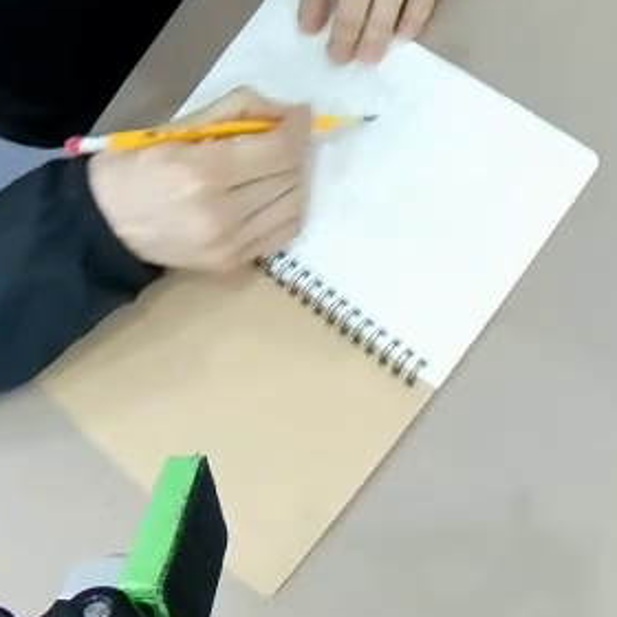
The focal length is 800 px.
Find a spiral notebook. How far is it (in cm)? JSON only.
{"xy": [439, 197], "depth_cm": 40.0}
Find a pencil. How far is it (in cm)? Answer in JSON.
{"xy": [170, 135], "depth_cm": 37.1}
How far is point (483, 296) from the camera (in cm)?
38.3
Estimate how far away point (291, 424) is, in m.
0.390
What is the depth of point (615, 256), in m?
0.374
